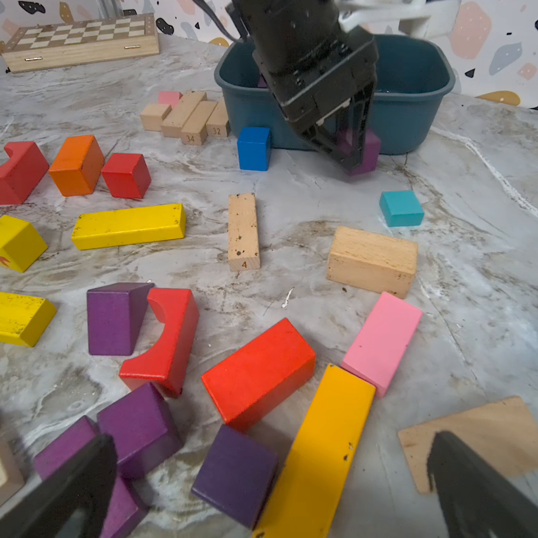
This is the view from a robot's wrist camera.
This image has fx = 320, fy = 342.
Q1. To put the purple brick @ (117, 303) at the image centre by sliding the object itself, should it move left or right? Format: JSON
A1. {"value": "right"}

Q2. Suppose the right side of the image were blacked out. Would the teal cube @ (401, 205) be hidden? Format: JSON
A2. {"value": "yes"}

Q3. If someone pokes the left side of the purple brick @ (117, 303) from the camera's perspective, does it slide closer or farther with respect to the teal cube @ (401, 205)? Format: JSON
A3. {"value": "closer"}

